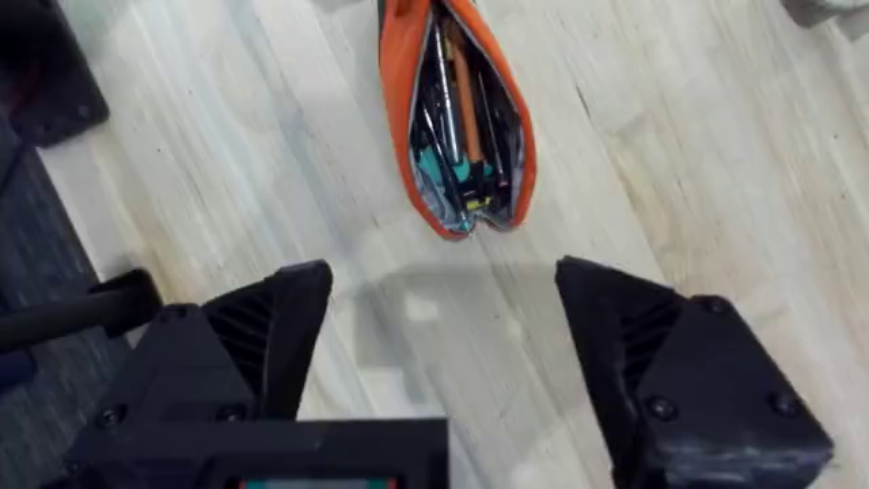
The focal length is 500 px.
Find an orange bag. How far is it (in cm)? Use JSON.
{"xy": [459, 120], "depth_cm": 39.9}
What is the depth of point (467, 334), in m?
0.437
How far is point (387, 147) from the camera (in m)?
0.433
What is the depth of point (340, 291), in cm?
43.4
